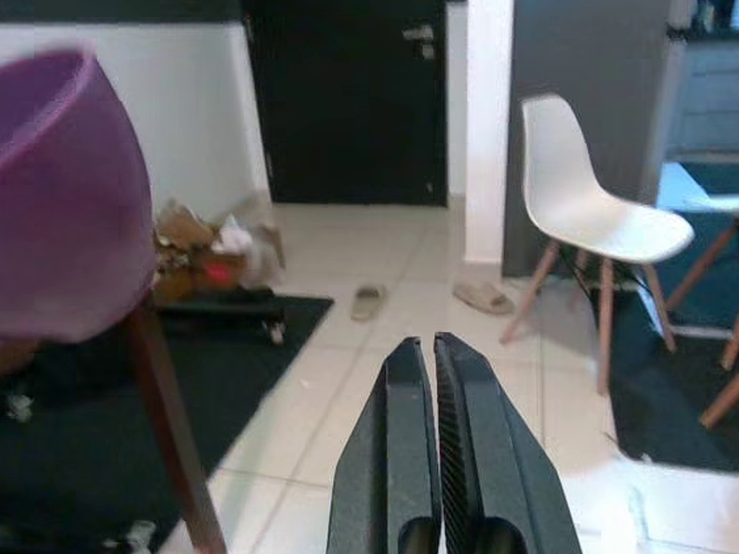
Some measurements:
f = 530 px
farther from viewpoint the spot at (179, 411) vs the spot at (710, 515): spot at (710, 515)
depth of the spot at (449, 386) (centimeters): 8.5
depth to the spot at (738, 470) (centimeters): 103.6
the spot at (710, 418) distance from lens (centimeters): 114.3
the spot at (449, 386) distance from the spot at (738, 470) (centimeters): 124.1
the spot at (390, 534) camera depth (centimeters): 6.4
